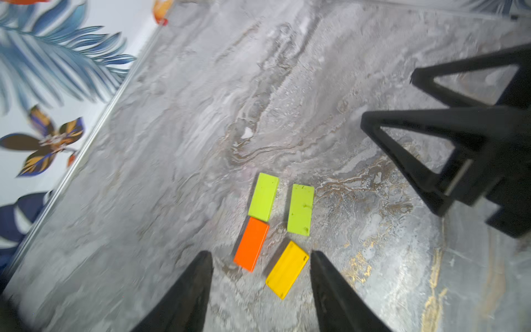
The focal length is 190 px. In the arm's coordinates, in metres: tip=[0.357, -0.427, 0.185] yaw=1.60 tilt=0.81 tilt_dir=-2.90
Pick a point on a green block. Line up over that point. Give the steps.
Green block: at (301, 205)
Going straight down, the gripper lands at: (288, 236)
Gap right in the picture: about 0.020 m
Gap up in the picture: about 0.038 m
Picture right, in the arm's axes = (cos(yaw), sin(yaw)) = (cos(1.60), sin(1.60)) = (-0.029, 1.000)
Picture up, in the arm's axes = (-sin(yaw), cos(yaw)) = (-1.000, -0.029)
Move = gap right * picture right + gap up * picture up = 0.020 * (-0.029, 1.000) + 0.038 * (-1.000, -0.029) = (-0.039, 0.019) m
Goal = tip + move = (0.357, -0.427) + (-0.039, 0.019) = (0.318, -0.408) m
Distance to move = sqrt((-0.039)^2 + 0.019^2) = 0.043 m
Lined up to begin with (within 0.02 m)? 0.043 >= 0.02, so no
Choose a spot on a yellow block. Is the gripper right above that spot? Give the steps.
Yellow block: at (281, 279)
Going straight down, the gripper lands at: (288, 236)
Gap right in the picture: about -0.010 m
Gap up in the picture: about -0.047 m
Picture right, in the arm's axes = (cos(yaw), sin(yaw)) = (cos(1.60), sin(1.60)) = (-0.029, 1.000)
Picture up, in the arm's axes = (-sin(yaw), cos(yaw)) = (-1.000, -0.029)
Move = gap right * picture right + gap up * picture up = -0.010 * (-0.029, 1.000) + (-0.047) * (-1.000, -0.029) = (0.047, -0.009) m
Goal = tip + move = (0.357, -0.427) + (0.047, -0.009) = (0.404, -0.436) m
Distance to move = sqrt(0.047^2 + (-0.009)^2) = 0.048 m
Lined up (within 0.02 m)? 0.048 >= 0.02, so no
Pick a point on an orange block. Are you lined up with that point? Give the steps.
Orange block: at (255, 233)
Going straight down, the gripper lands at: (288, 236)
Gap right in the picture: about -0.044 m
Gap up in the picture: about 0.004 m
Picture right, in the arm's axes = (cos(yaw), sin(yaw)) = (cos(1.60), sin(1.60)) = (-0.029, 1.000)
Picture up, in the arm's axes = (-sin(yaw), cos(yaw)) = (-1.000, -0.029)
Move = gap right * picture right + gap up * picture up = -0.044 * (-0.029, 1.000) + 0.004 * (-1.000, -0.029) = (-0.003, -0.044) m
Goal = tip + move = (0.357, -0.427) + (-0.003, -0.044) = (0.354, -0.471) m
Distance to move = sqrt((-0.003)^2 + (-0.044)^2) = 0.044 m
Lined up (within 0.02 m)? 0.044 >= 0.02, so no
